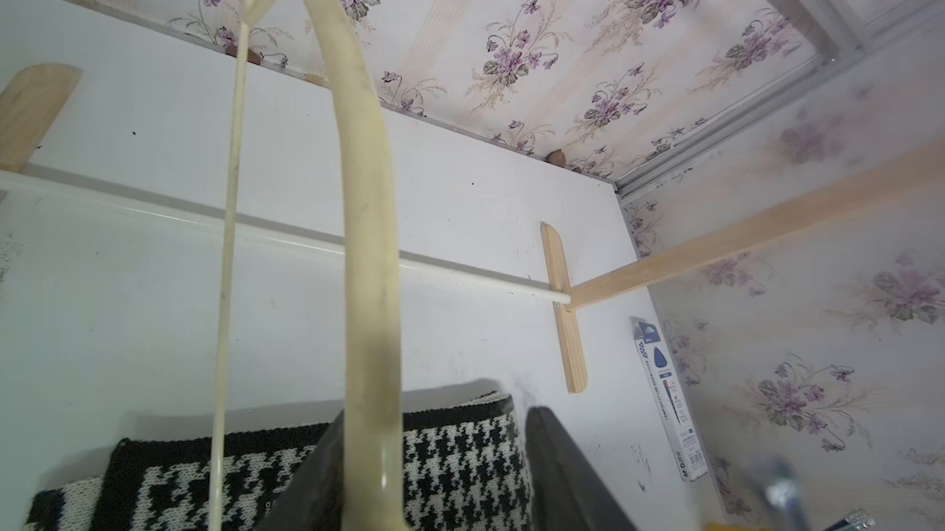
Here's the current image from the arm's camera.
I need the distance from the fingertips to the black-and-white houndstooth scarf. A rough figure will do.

roughly 10 in

